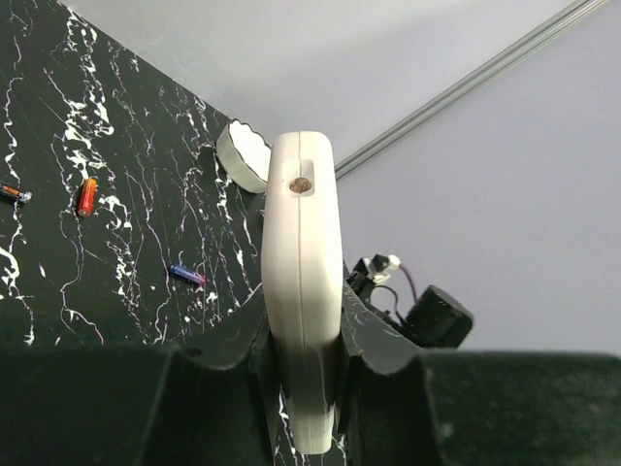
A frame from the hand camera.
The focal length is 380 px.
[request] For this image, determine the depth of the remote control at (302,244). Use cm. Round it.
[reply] 8
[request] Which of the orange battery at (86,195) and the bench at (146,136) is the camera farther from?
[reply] bench
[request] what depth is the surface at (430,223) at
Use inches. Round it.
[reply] 34
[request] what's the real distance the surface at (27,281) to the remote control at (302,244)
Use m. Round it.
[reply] 0.30
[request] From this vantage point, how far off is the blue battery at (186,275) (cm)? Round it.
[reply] 42
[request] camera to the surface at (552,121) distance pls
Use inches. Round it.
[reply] 31
